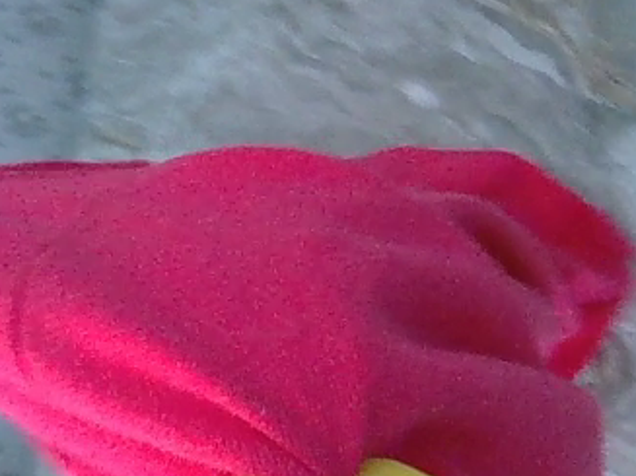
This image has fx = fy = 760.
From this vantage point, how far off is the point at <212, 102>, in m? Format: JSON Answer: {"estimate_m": 0.639}
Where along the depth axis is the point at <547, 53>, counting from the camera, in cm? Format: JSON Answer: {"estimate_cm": 42.4}
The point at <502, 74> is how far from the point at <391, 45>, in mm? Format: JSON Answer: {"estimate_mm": 93}
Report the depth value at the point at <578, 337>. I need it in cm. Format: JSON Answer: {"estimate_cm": 36.7}
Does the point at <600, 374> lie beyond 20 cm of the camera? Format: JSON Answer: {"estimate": true}
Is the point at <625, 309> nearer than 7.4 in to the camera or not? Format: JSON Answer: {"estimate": false}
